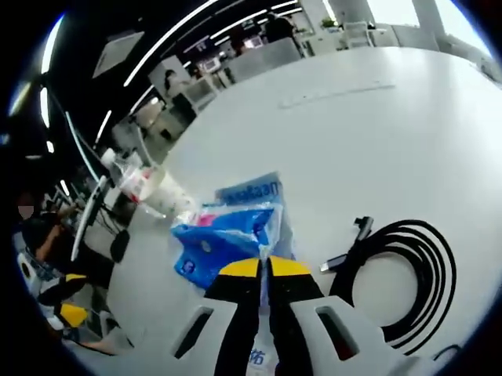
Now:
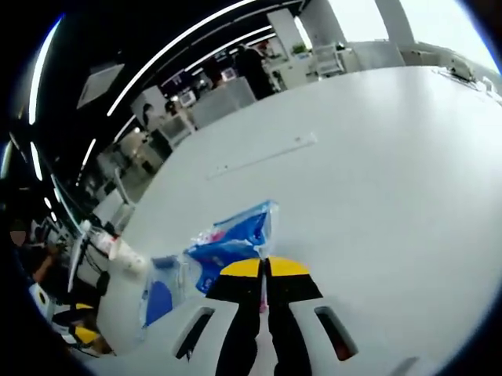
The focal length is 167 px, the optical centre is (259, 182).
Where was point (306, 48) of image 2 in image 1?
[335, 24]
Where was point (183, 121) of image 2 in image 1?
[208, 84]
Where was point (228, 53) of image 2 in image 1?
[256, 22]
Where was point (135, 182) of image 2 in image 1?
[153, 151]
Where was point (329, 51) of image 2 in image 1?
[360, 28]
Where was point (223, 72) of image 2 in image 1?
[249, 40]
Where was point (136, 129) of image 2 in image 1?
[154, 99]
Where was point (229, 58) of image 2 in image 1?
[257, 27]
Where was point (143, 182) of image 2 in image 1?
[161, 150]
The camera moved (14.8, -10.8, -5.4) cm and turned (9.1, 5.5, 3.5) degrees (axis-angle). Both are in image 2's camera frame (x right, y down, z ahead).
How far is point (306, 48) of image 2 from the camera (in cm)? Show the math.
In image 1: (335, 24)
Lens distortion: too large to triangulate
Depth ≈ 238.4 cm
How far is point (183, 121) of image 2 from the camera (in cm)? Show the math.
In image 1: (208, 84)
Lens distortion: too large to triangulate
Depth ≈ 226.4 cm
